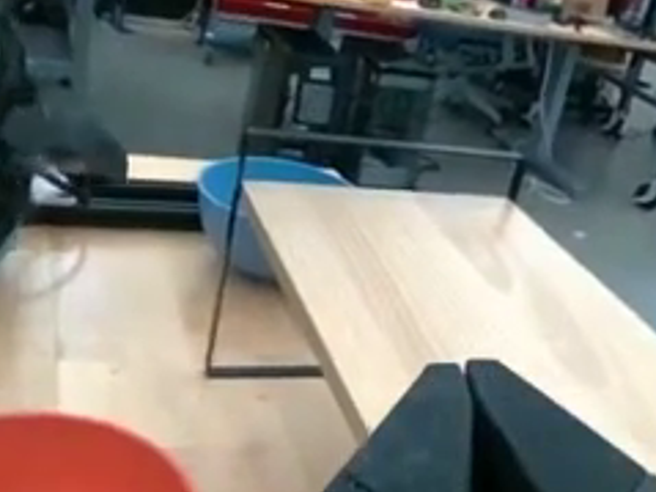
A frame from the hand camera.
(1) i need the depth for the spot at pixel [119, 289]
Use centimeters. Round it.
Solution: 71 centimeters
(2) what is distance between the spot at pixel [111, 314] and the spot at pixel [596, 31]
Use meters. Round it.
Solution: 3.09 meters
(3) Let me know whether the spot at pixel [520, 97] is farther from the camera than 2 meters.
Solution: yes
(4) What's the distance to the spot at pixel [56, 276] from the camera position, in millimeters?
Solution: 708 millimeters
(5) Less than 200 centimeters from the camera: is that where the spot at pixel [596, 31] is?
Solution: no
